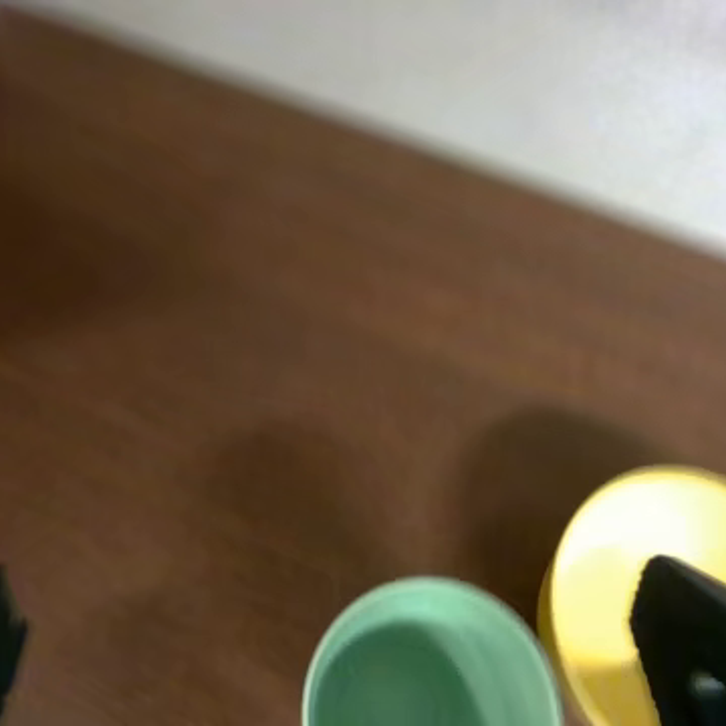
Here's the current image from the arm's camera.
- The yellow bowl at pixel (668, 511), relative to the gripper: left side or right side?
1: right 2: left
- 1
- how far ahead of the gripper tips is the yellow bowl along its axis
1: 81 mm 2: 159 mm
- 2
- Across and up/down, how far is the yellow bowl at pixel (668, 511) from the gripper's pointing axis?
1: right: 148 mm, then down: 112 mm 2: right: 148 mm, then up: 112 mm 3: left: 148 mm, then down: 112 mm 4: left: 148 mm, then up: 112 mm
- 1
